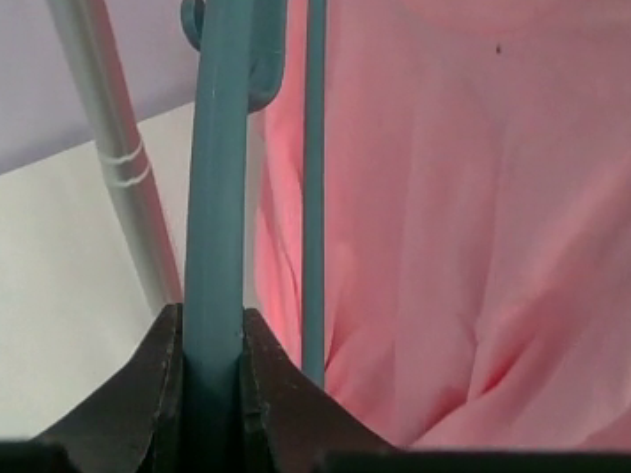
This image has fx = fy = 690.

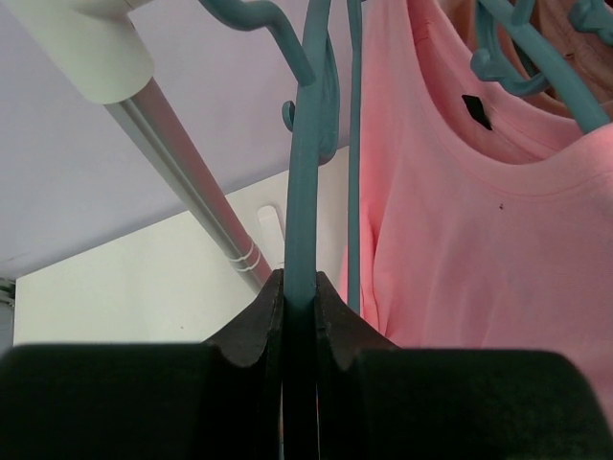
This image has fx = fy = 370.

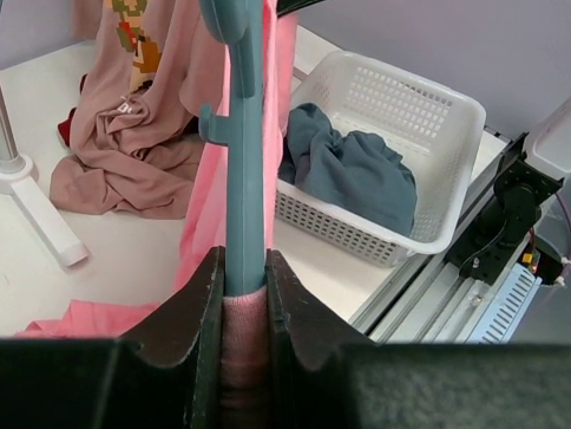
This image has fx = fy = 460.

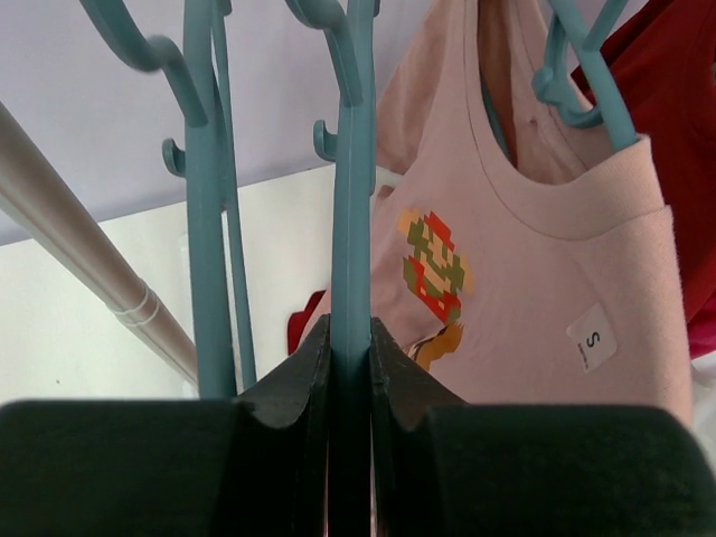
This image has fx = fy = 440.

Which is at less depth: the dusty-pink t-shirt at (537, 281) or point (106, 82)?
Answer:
the dusty-pink t-shirt at (537, 281)
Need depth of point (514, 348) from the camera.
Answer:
210 mm
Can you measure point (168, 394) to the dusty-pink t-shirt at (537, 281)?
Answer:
407 mm
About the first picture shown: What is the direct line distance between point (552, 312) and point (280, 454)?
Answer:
200 mm
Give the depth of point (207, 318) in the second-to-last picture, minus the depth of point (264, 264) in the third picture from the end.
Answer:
-194 mm
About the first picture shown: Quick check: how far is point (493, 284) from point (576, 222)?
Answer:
51 mm
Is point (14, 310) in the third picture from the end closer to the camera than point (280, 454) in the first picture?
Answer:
no
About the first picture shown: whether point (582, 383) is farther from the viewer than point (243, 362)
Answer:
yes
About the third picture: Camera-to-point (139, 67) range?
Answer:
553 mm
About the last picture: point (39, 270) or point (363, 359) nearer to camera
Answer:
point (363, 359)
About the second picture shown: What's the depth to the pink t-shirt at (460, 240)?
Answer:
237 mm
